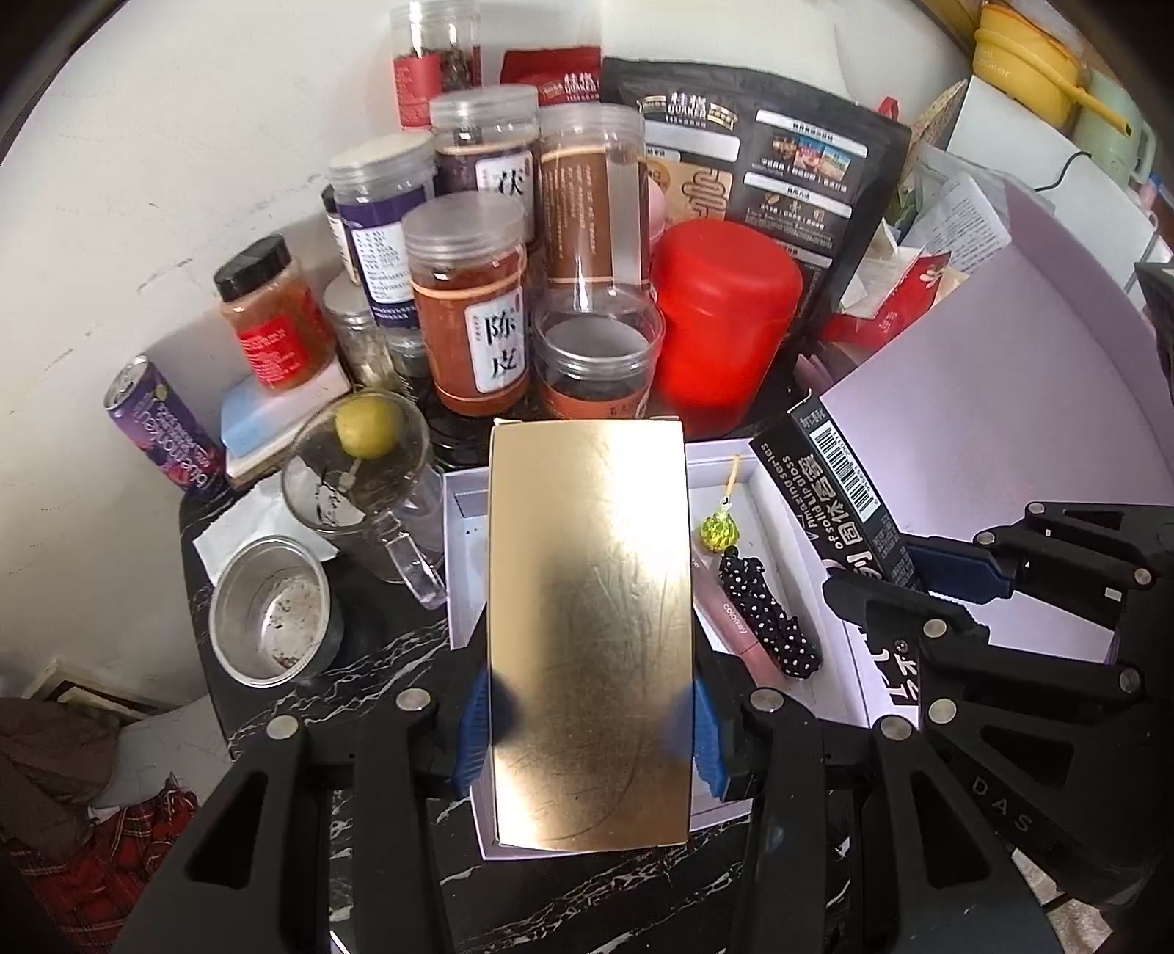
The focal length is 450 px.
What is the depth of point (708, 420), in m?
0.33
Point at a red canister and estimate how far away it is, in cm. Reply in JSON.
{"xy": [727, 286], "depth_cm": 23.3}
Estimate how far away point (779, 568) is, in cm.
29.7
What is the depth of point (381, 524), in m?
0.20
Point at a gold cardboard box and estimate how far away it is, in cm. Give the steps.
Position in the image: (588, 501)
Opposite edges: (488, 637), (691, 634)
Size in pixels = sqrt((691 - 488)^2 + (637 - 634)^2) = 203 px
Actual size: about 4.3 cm
Depth = focal length * actual size / size in pixels = 450 * 4.3 / 203 = 9.5 cm
